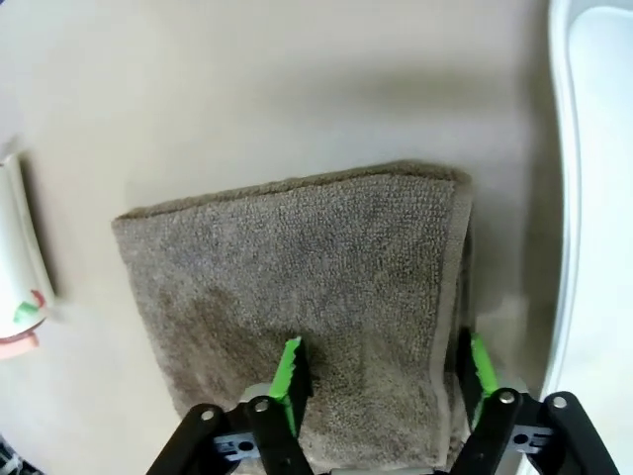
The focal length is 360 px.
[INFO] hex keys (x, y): Hex keys not found.
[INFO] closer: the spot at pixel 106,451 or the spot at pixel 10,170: The spot at pixel 10,170.
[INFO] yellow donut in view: False.
